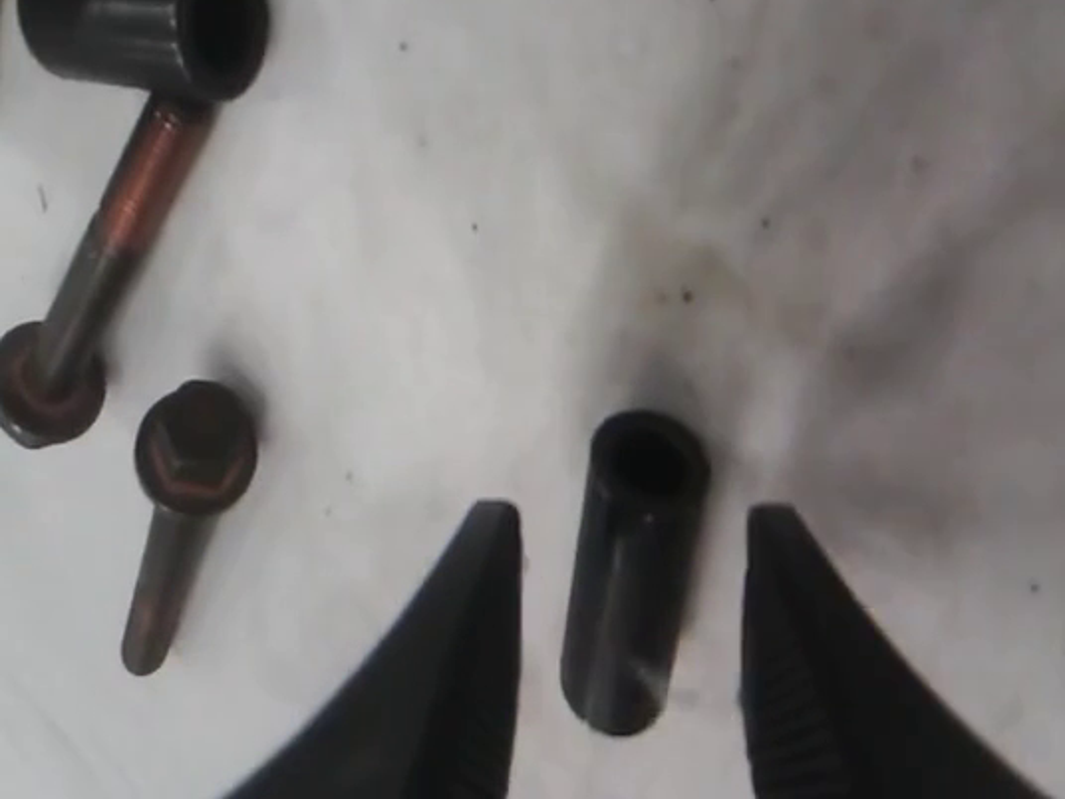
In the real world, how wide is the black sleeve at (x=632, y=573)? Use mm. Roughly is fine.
About 16 mm, judging by the image.

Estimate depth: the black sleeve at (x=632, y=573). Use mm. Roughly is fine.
Roughly 134 mm.

